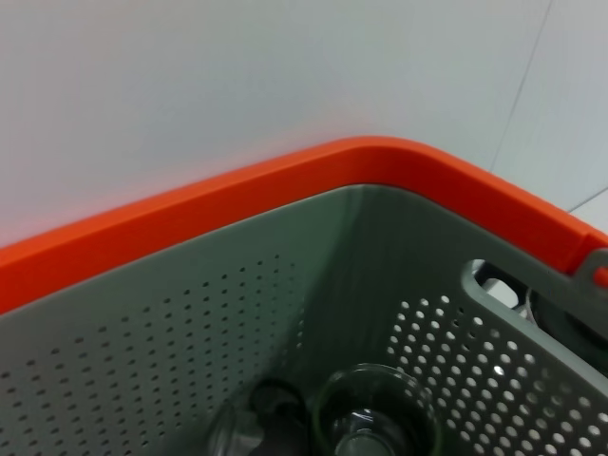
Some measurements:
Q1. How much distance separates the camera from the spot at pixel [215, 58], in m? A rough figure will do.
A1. 0.23

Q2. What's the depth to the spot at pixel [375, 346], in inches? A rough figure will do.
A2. 14

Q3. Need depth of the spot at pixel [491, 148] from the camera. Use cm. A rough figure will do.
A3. 41

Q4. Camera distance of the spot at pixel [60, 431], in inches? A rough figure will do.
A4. 11

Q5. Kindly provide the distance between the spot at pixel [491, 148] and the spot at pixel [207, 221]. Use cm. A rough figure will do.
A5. 24

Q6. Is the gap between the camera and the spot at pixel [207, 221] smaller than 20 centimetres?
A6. No.

